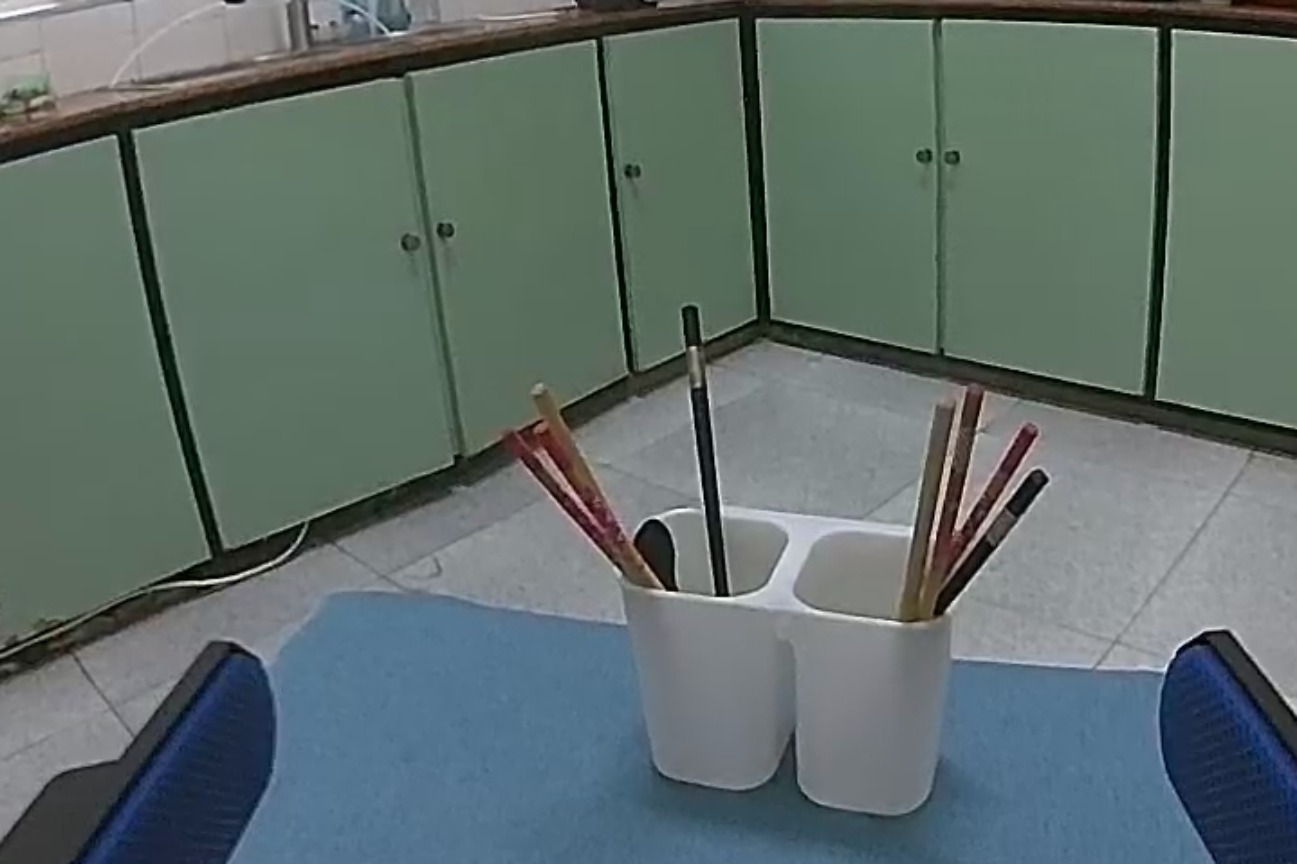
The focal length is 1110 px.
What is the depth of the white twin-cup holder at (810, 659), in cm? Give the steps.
True span ~ 14.1 cm
Edge pixels: (632, 637), (948, 679)
Span in the image = sqrt((948 - 632)**2 + (679 - 637)**2) = 319 px
Depth = focal length * true span / span in the image = 1110 * 14.1 / 319 = 49.1 cm
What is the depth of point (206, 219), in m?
1.503
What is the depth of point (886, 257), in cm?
228.5
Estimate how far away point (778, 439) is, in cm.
204.9
